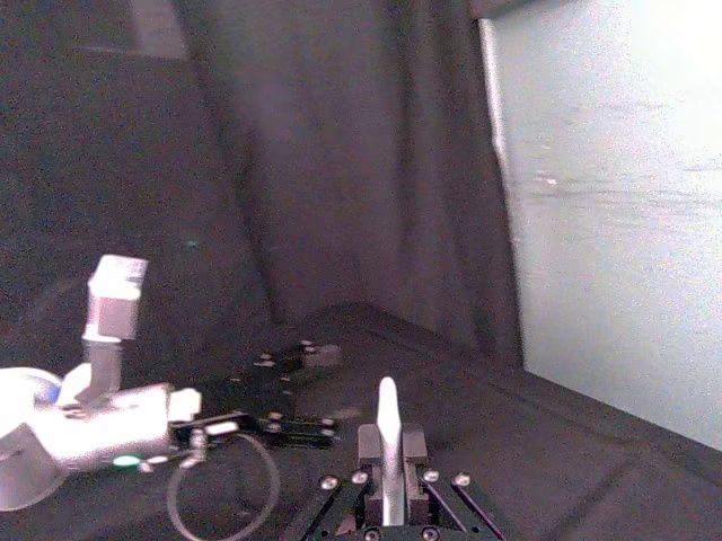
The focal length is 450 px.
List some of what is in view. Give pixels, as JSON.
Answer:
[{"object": "handle", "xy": [387, 408]}]

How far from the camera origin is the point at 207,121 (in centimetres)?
71.0

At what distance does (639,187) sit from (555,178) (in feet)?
0.46

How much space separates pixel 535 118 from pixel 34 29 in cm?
76.2

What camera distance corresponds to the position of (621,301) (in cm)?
72.7

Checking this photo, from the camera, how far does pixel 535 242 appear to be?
840 millimetres

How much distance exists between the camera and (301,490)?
42.8 cm

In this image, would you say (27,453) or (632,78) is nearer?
(27,453)

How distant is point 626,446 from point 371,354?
0.35 m

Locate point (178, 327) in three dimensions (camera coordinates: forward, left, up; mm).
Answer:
(771, 316, -98)

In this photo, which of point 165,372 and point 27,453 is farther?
point 165,372

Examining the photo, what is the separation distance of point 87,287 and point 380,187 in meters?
0.53

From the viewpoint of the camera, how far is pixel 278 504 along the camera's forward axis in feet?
1.37

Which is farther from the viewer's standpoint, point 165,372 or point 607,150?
point 165,372

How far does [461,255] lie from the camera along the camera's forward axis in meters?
0.89

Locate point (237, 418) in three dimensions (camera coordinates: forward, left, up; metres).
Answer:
(0.357, 0.099, -0.119)

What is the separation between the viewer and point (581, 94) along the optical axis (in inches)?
26.75

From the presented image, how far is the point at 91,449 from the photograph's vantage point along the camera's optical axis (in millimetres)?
327
